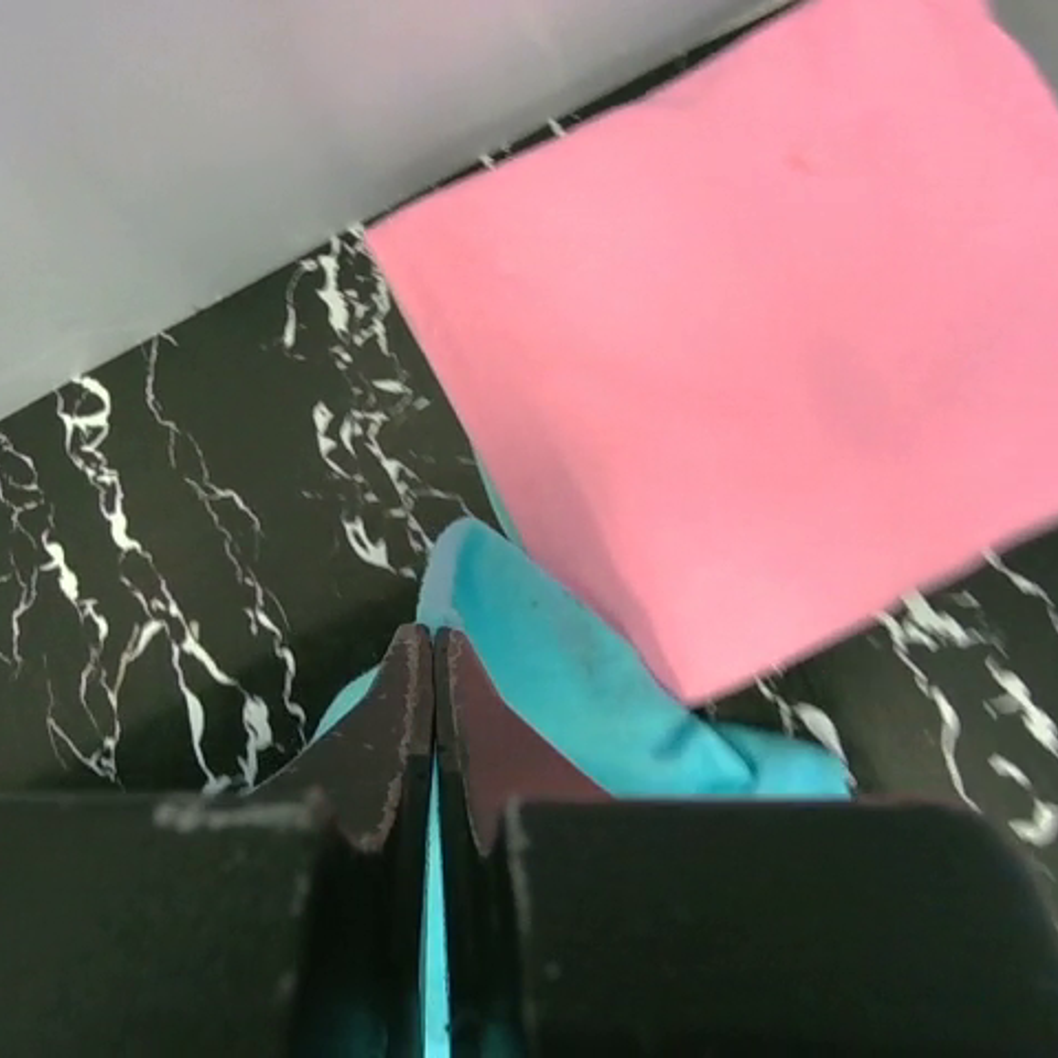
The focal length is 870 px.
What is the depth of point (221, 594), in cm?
37.6
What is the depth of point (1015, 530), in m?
0.281
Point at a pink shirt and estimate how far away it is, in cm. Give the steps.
Position in the image: (787, 333)
Opposite edges: (675, 83), (928, 587)
Size in pixels = √((928 - 675)² + (587 - 83)²) = 564 px
True size ≈ 20.6 cm
Depth = focal length · true size / size in pixels = 870 · 20.6 / 564 = 31.8 cm
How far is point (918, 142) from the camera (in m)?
0.302
